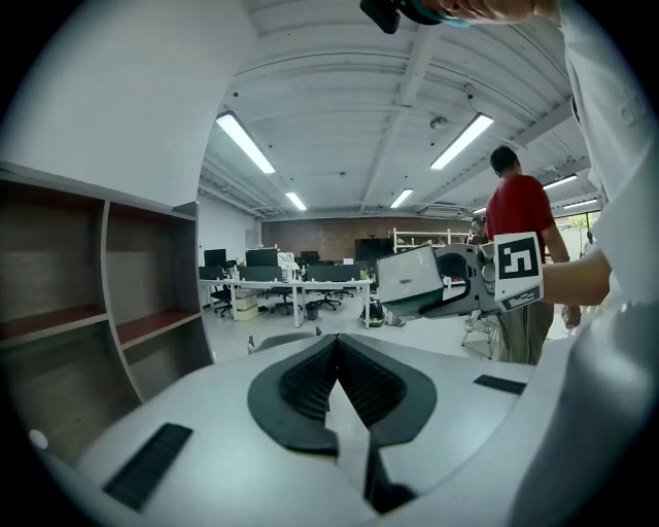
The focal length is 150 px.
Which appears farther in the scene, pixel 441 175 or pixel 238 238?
pixel 238 238

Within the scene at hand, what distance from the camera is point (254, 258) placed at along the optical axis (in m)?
2.861

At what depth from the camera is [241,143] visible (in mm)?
1737

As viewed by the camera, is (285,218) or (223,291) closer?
(223,291)

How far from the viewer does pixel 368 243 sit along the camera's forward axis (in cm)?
512.5

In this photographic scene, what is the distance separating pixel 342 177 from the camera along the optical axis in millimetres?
3526

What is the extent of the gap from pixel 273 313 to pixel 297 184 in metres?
3.219

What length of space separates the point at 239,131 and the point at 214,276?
2874mm

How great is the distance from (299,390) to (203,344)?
1.827 feet

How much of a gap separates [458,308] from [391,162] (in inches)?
138.64

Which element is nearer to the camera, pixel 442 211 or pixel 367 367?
pixel 367 367

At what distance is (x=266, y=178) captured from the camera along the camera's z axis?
3332mm

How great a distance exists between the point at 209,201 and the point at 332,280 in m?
3.920

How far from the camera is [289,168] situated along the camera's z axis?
3077 millimetres

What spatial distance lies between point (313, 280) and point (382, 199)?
3.545 metres

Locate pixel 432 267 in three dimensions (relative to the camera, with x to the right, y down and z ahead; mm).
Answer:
(121, 8, 166)

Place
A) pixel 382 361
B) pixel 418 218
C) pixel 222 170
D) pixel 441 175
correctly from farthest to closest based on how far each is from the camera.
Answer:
pixel 418 218 > pixel 441 175 > pixel 222 170 > pixel 382 361

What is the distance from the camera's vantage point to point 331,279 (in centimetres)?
273.8

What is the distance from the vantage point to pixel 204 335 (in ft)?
1.282

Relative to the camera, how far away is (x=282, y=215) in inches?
219.13

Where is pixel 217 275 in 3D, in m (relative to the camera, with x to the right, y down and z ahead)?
(-2.511, 0.337, 2.972)

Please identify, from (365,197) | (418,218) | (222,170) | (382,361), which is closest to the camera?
(382,361)

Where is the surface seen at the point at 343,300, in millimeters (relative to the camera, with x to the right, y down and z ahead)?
(325, 1096, 4156)
